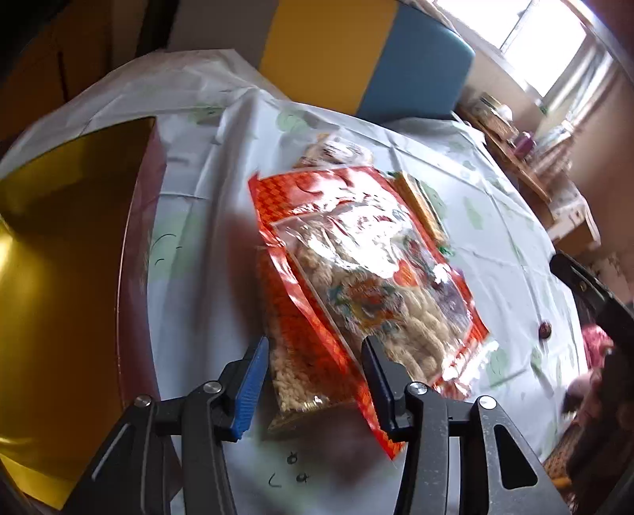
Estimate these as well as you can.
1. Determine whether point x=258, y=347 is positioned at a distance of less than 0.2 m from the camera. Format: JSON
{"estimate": true}
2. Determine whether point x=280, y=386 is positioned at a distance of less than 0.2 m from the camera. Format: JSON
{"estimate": true}
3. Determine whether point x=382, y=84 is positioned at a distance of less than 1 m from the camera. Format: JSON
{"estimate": true}
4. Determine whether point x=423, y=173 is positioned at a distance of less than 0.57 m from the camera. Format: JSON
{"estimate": true}
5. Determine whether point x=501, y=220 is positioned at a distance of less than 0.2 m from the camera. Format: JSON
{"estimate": false}
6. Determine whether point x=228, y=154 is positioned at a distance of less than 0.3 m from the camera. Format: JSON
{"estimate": true}
